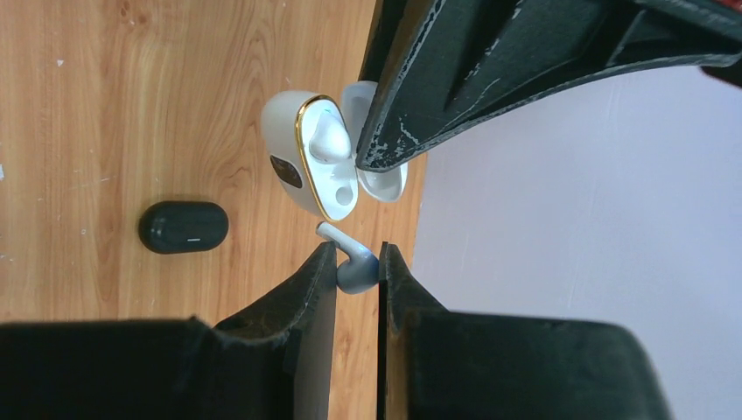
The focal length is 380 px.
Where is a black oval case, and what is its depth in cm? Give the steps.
Location: (184, 227)
Opposite edges: (138, 227), (227, 227)
Size in the image = 227 - 138 = 89 px
Actual size ≈ 6.4 cm
Depth = focal length × actual size / size in the image = 380 × 6.4 / 89 = 27.3 cm
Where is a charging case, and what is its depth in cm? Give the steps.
Location: (320, 183)
Opposite edges: (314, 92), (354, 206)
Size in the image = √((354 - 314)² + (206 - 92)²) = 121 px
Actual size ≈ 4.7 cm
Depth = focal length × actual size / size in the image = 380 × 4.7 / 121 = 14.8 cm
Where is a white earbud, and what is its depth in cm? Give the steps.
Location: (331, 140)
Opposite edges: (324, 162), (341, 120)
Size in the image = √((341 - 324)² + (162 - 120)²) = 45 px
Actual size ≈ 1.6 cm
Depth = focal length × actual size / size in the image = 380 × 1.6 / 45 = 13.5 cm
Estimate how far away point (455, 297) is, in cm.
57.4
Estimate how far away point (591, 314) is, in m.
0.47
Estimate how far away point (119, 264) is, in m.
0.26
